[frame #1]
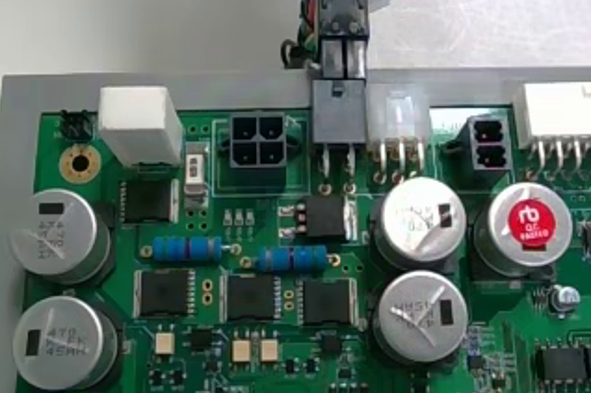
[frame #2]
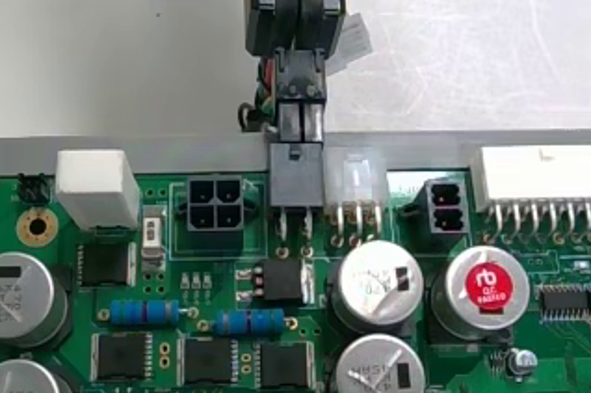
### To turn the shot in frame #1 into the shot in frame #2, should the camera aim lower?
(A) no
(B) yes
A

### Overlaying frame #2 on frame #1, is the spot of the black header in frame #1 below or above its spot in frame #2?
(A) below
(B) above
B

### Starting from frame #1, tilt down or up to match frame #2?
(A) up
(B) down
A

